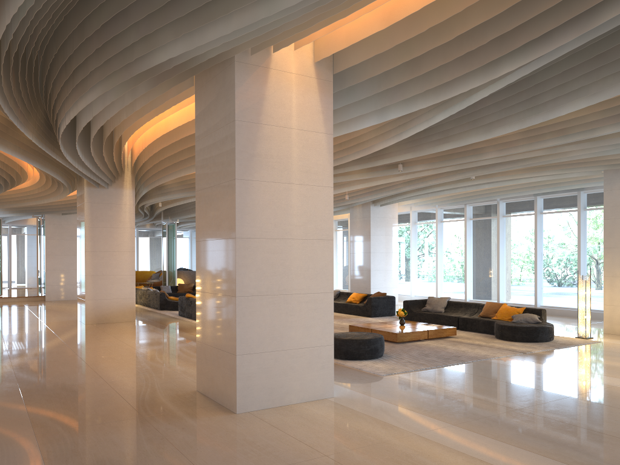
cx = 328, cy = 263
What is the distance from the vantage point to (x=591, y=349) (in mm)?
9689

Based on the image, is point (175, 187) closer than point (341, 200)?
Yes

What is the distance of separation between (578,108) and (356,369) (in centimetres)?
463

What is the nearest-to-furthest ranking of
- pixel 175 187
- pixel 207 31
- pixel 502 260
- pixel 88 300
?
pixel 207 31 < pixel 88 300 < pixel 175 187 < pixel 502 260

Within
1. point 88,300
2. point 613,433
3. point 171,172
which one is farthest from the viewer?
point 88,300

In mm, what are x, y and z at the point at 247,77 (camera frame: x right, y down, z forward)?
(-867, -1996, 5771)

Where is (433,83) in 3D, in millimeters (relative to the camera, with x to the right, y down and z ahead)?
(1187, -2034, 6058)

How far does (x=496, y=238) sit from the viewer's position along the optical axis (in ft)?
57.5

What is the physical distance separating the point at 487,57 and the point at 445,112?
5.74ft

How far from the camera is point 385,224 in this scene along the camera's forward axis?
1914 cm

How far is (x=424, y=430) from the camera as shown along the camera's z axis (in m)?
5.14

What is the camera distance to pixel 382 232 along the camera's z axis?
19.0 metres

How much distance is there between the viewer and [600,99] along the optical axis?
6.35 meters

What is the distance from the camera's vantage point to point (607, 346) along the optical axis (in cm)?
1009

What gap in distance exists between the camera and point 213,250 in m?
6.24

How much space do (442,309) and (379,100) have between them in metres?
7.55

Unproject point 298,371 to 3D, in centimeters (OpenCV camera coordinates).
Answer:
(-35, 123, 613)

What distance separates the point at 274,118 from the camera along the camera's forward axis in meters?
5.95

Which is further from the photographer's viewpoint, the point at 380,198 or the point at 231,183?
the point at 380,198

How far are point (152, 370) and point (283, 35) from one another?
515 cm

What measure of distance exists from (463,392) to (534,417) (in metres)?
1.15

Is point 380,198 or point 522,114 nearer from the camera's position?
point 522,114

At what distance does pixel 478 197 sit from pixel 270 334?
41.8 ft
